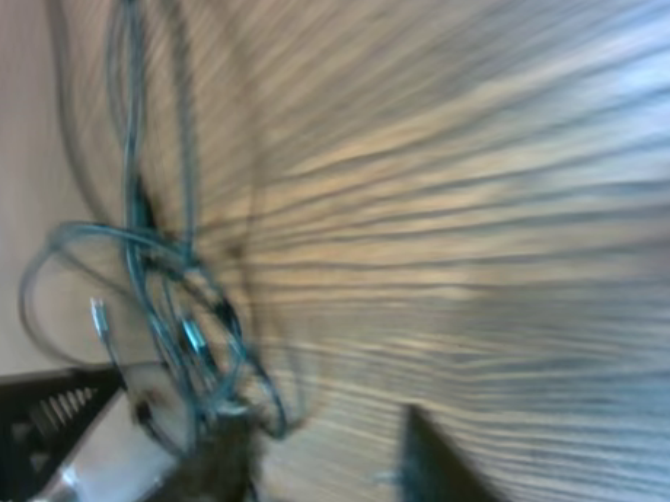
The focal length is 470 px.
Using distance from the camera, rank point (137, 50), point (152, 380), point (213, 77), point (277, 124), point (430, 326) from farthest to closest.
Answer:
point (152, 380) → point (137, 50) → point (213, 77) → point (277, 124) → point (430, 326)

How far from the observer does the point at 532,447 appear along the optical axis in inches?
5.41

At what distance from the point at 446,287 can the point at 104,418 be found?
524mm

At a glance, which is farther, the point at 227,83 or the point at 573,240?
the point at 227,83

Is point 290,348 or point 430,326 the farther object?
point 290,348

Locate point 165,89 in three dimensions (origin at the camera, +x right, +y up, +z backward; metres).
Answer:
(-0.085, 0.081, -0.237)

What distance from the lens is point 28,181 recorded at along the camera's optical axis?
51.6 cm

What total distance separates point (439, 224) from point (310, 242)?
6.1 cm

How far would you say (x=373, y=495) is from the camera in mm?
202

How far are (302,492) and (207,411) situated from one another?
0.295 feet

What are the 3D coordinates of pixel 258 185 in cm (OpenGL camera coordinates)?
(-3.2, 2.8, -20.1)

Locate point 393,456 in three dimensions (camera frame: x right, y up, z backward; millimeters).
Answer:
(23, -81, -185)

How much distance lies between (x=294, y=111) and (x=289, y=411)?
14.5 centimetres

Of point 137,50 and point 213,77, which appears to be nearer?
point 213,77

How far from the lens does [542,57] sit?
0.351 feet

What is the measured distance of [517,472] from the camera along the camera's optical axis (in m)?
0.144

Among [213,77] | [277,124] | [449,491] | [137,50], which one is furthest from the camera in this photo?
[137,50]

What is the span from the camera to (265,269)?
0.706ft

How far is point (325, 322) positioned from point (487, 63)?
115mm

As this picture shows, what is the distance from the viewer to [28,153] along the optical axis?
0.481m

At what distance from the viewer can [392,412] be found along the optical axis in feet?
0.585

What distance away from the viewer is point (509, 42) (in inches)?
4.38

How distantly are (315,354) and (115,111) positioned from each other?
7.85 inches
